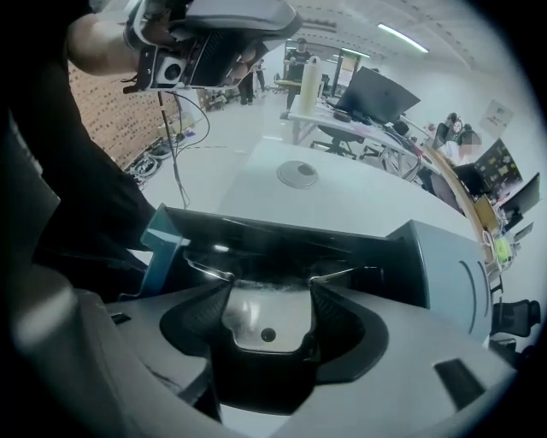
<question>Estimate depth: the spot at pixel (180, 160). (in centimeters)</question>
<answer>That's 159.5 centimeters.</answer>
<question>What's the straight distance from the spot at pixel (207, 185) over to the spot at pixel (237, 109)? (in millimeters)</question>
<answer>Somewhere around 2752 millimeters.</answer>
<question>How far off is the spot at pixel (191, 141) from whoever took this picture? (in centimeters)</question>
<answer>Close to 187.1 centimeters.</answer>
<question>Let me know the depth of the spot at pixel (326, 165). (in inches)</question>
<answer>10.4 inches from the camera.</answer>
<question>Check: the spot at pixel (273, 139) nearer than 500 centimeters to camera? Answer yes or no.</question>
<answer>yes</answer>
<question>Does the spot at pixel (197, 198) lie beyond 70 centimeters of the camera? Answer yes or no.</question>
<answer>yes</answer>
